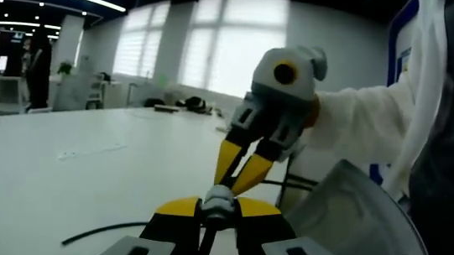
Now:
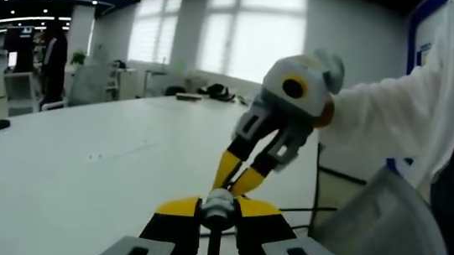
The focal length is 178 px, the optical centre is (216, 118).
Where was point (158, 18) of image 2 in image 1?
[143, 32]
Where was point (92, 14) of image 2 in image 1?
[81, 25]
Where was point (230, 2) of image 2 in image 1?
[213, 17]
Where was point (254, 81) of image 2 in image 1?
[233, 95]
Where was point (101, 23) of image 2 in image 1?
[89, 35]
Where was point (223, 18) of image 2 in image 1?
[206, 33]
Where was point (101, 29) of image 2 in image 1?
[88, 41]
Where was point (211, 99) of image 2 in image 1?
[189, 111]
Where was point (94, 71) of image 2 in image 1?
[79, 82]
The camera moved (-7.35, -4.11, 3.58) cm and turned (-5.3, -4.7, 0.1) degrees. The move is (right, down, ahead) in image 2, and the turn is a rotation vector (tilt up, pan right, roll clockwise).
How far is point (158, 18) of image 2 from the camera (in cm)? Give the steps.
Same point in image 1: (143, 32)
Lens distortion: too large to triangulate
Depth ~ 319.3 cm
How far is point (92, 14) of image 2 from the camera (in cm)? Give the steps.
Same point in image 1: (81, 25)
Lens distortion: too large to triangulate
Depth ~ 366.6 cm
